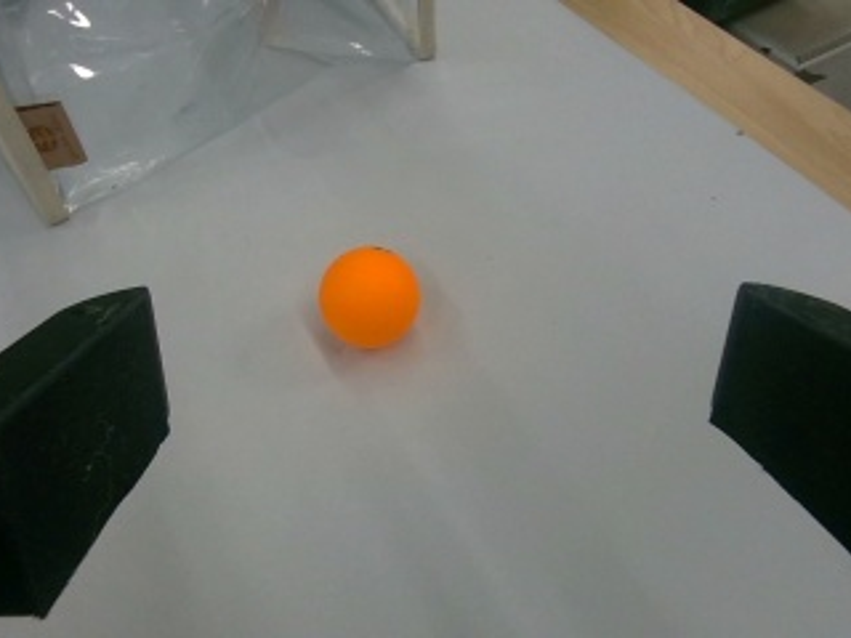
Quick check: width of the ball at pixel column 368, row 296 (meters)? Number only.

0.040

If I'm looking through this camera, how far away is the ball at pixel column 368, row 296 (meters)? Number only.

0.215

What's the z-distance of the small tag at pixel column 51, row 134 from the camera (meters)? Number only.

0.245

